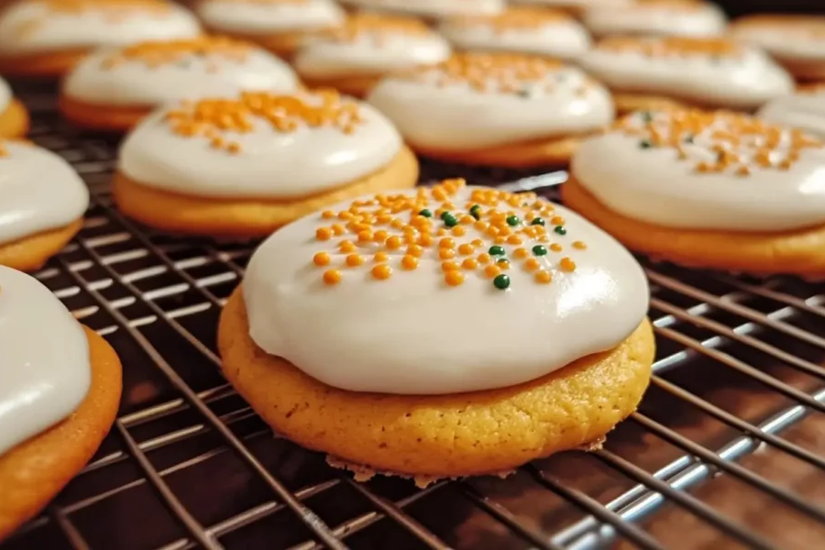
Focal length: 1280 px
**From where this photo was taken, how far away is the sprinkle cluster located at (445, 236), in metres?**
0.209 m

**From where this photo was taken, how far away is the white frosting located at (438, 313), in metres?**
0.192 m

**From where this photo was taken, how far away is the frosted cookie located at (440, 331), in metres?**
0.189 m

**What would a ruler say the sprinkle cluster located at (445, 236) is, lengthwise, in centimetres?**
4.4 cm

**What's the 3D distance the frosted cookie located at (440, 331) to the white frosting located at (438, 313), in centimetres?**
0.3 cm

